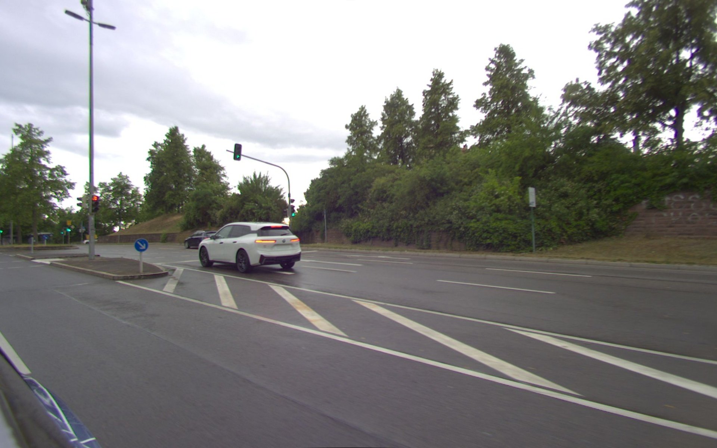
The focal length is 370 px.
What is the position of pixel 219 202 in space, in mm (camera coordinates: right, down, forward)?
(-16010, -2295, 44537)

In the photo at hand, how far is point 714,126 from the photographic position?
679 inches

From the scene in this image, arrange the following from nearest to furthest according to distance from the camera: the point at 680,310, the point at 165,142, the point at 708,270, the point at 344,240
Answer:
the point at 680,310 < the point at 708,270 < the point at 344,240 < the point at 165,142

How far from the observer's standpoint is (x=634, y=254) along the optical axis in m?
13.8

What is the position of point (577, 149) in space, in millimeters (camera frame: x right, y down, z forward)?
(12514, -3990, 20803)

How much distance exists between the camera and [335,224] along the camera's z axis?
94.8ft

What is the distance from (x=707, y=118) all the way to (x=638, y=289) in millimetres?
15225

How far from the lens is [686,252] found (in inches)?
511

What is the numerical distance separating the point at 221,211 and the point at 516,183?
1354 inches

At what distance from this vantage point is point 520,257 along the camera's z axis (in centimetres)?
1521

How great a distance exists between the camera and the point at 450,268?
12929 millimetres

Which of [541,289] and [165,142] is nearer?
[541,289]

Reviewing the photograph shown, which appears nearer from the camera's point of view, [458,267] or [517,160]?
[458,267]

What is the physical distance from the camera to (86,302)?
7940mm

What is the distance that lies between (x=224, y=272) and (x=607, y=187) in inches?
663

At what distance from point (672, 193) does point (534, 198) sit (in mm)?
5099

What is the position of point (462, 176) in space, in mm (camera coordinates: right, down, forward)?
(6190, -2570, 21132)

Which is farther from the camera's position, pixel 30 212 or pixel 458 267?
pixel 30 212

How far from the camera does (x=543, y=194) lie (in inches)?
707

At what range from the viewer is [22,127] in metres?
35.8

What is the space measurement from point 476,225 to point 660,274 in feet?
25.0

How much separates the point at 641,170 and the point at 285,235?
50.4ft

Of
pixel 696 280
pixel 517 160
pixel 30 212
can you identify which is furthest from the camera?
pixel 30 212
